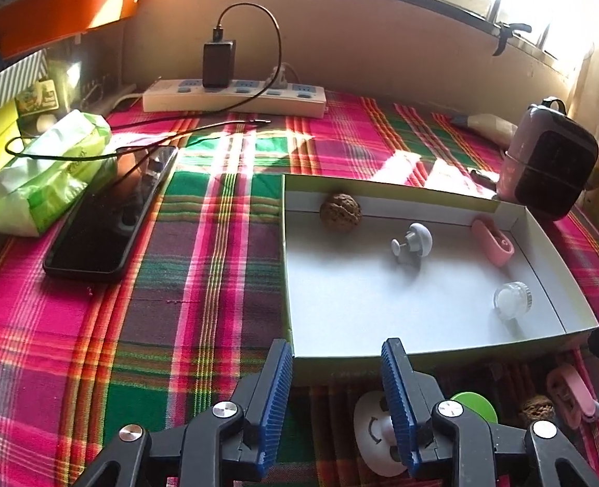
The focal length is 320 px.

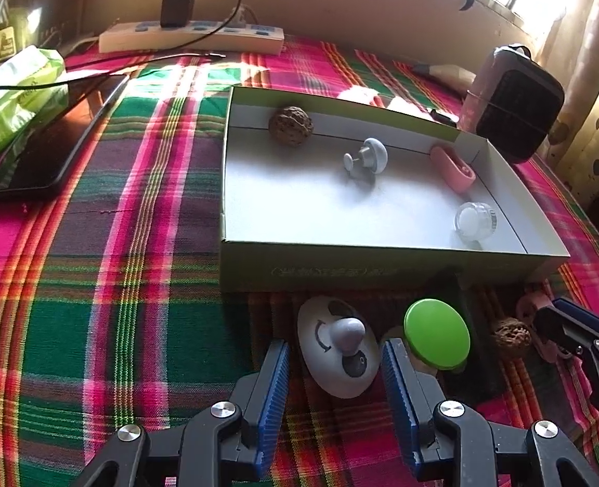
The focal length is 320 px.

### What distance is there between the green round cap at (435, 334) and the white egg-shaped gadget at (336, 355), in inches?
about 1.7in

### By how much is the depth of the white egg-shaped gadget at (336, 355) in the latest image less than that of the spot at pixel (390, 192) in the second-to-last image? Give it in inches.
5.3in

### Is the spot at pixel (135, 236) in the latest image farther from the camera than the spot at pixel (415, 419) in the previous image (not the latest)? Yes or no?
yes

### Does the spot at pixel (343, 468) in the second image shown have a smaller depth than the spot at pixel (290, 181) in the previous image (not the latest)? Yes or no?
yes

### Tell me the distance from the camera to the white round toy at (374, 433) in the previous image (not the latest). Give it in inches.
about 4.8in

